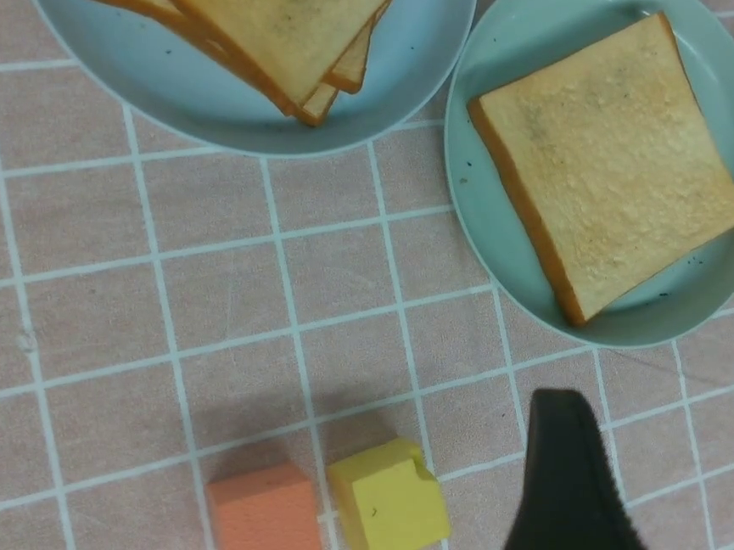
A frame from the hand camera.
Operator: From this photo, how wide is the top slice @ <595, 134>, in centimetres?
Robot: Approximately 10.7 centimetres
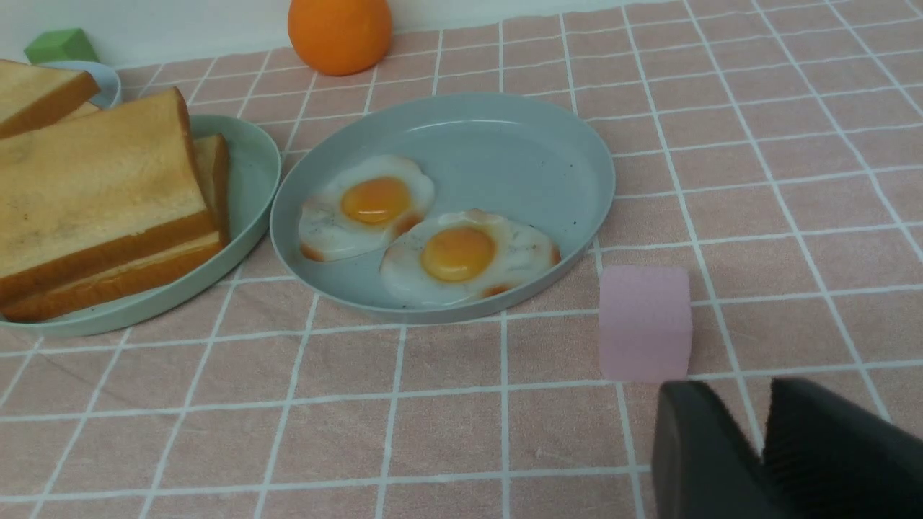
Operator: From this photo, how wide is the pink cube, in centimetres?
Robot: Approximately 3.5 centimetres
